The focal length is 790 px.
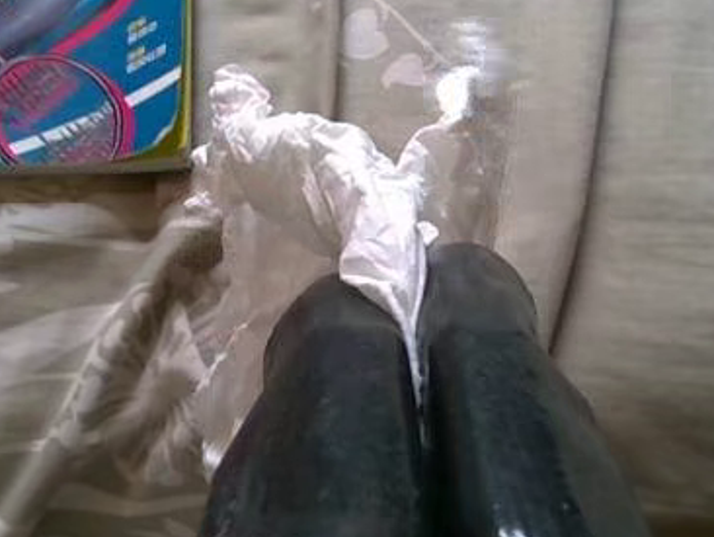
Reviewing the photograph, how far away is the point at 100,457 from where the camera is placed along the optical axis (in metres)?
0.274

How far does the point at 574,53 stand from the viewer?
0.295 meters

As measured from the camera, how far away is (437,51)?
29.3cm

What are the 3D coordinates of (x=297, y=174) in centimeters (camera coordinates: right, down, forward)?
(-0.9, -1.4, 11.5)

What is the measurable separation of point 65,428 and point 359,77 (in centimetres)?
16.2

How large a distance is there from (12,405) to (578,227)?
0.207m

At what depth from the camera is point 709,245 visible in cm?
28.6

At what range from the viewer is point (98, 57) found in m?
0.272

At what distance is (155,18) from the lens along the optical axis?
27.5 centimetres

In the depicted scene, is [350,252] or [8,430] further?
[8,430]

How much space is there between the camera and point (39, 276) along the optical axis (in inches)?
10.57

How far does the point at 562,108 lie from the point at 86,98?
169 mm

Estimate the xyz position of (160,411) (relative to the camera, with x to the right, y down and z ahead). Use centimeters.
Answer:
(-6.9, 5.0, 27.1)

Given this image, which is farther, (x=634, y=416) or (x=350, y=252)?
(x=634, y=416)

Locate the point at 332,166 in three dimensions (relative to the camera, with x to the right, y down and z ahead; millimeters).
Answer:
(-3, -14, 106)

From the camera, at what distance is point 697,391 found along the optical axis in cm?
28.6

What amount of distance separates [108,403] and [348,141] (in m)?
0.189

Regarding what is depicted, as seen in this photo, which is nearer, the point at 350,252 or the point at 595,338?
the point at 350,252

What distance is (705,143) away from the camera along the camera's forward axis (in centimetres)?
29.3

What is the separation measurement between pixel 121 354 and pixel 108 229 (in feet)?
0.142

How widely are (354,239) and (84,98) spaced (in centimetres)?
21.4
